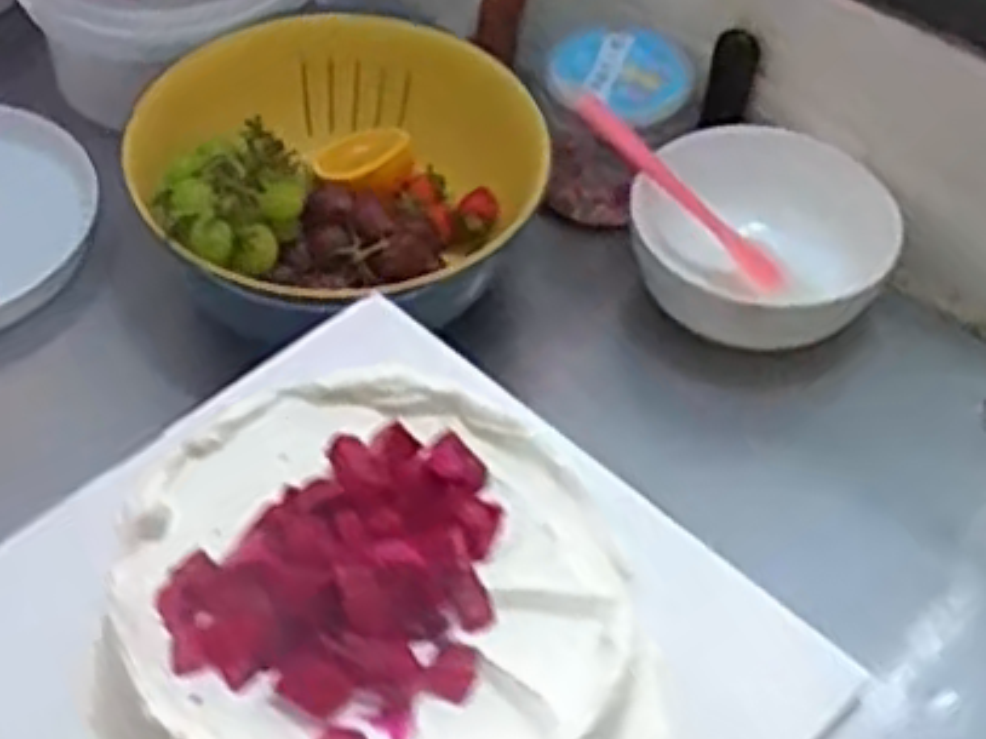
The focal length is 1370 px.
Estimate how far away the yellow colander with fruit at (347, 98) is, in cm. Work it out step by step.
Endpoints: (120, 162), (551, 162)
Actual size ~ 26.3 cm
Apparent size = 551 - 120 = 431 px
Depth = focal length * actual size / apparent size = 1370 * 26.3 / 431 = 83.6 cm
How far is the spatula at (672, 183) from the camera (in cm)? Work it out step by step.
Endpoints: (579, 93), (779, 288)
Actual size ~ 17.2 cm
Apparent size = sqrt((779 - 579)**2 + (288 - 93)**2) = 279 px
Depth = focal length * actual size / apparent size = 1370 * 17.2 / 279 = 84.5 cm
